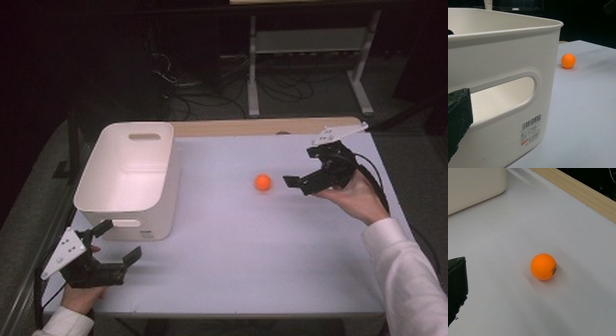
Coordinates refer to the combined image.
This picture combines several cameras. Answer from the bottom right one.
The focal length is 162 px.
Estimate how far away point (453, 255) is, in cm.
28.4
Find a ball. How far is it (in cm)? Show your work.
Location: (543, 266)
Opposite edges: (543, 253), (543, 280)
Span in pixels = 280 - 253 = 27 px
Physical span ~ 3.9 cm
Depth = focal length * physical span / span in pixels = 162 * 3.9 / 27 = 23.4 cm
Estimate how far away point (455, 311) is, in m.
0.068
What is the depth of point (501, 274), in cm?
25.8
